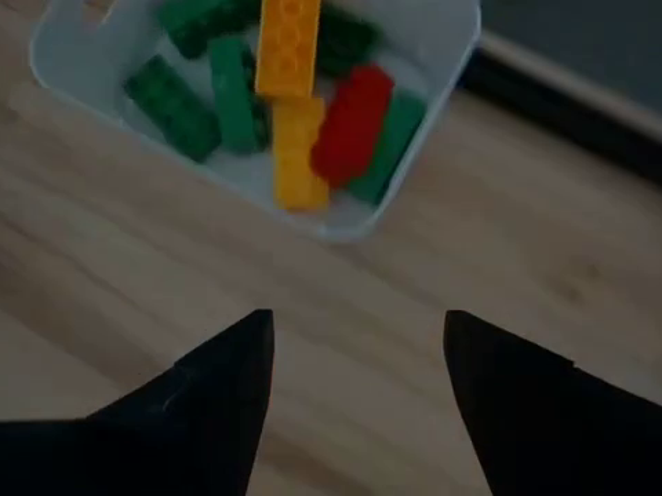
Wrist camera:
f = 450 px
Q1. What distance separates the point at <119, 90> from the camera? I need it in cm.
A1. 27.4 centimetres

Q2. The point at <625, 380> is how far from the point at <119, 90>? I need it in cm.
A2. 35.9 centimetres

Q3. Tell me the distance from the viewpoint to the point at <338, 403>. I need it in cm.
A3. 27.8 centimetres

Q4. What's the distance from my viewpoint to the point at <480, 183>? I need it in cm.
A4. 28.8 centimetres

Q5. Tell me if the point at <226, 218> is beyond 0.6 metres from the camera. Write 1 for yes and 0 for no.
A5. 0

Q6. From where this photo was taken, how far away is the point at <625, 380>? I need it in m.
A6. 0.274 metres

